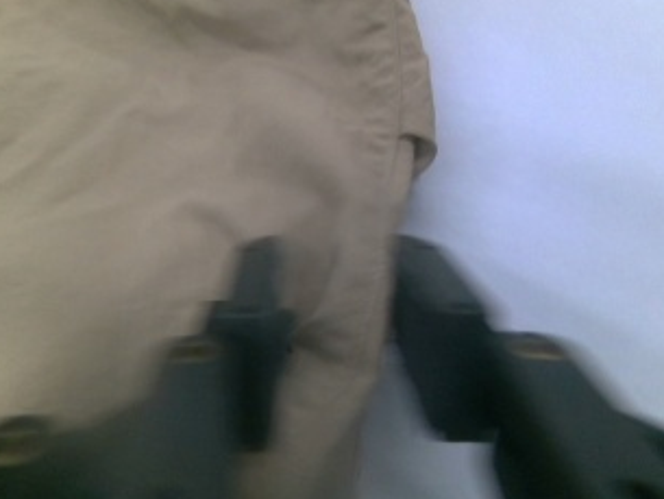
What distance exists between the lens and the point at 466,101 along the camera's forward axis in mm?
166

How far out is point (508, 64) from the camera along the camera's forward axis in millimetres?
173

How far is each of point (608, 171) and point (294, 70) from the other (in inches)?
4.16

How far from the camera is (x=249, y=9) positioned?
17.3cm

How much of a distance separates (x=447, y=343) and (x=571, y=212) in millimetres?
91

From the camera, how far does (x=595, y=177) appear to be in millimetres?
150

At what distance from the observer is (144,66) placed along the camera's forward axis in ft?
0.569

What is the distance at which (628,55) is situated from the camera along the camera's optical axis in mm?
172

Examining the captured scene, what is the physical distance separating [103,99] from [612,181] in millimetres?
174

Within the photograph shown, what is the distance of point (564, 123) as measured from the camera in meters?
0.160

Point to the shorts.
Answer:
[51,149]

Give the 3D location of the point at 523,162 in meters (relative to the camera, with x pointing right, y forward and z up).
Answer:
(0.060, 0.153, 0.027)

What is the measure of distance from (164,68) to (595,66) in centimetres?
15.4

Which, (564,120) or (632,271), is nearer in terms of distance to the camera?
(632,271)

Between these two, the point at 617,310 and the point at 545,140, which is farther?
the point at 545,140

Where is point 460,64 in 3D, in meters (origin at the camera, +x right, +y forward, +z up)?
(0.046, 0.174, 0.067)

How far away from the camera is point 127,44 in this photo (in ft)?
0.585

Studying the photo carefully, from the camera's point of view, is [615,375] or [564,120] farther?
[564,120]
